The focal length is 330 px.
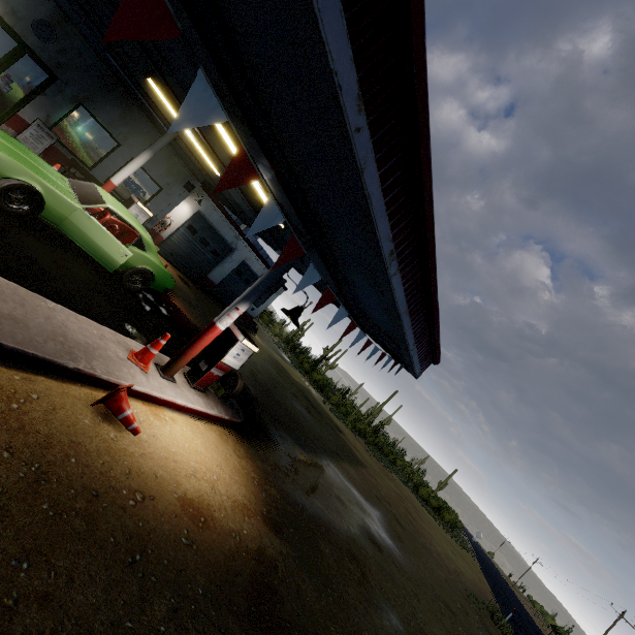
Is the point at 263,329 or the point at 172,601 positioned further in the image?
the point at 263,329

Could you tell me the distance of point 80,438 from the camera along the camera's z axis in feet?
12.0

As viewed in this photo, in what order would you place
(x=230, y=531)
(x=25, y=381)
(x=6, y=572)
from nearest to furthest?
(x=6, y=572), (x=25, y=381), (x=230, y=531)

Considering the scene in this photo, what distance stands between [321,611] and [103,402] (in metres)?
4.26

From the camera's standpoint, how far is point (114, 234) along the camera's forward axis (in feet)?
27.2

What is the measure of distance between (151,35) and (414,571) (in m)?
14.0

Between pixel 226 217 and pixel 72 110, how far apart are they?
805 cm

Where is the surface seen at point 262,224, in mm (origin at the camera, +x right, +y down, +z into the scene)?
(-498, -848, 2996)

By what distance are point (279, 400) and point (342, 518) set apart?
6159 millimetres

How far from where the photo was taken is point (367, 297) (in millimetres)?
7572

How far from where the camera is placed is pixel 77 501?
309 centimetres

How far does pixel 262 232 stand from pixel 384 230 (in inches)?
377

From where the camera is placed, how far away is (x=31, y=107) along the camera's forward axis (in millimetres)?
10853

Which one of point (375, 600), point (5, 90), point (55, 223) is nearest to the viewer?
point (375, 600)

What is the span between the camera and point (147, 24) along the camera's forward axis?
176 cm

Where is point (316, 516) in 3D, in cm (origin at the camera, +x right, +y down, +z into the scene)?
(-2, 456, 761)

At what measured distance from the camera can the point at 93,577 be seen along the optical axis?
8.74 feet

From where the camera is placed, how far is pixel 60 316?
4924 millimetres

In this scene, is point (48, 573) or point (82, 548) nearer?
point (48, 573)

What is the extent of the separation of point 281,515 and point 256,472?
1.01 meters

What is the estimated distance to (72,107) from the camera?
37.6ft

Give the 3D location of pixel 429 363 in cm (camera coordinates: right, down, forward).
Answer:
(283, 117, 841)

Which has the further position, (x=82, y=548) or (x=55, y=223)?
(x=55, y=223)
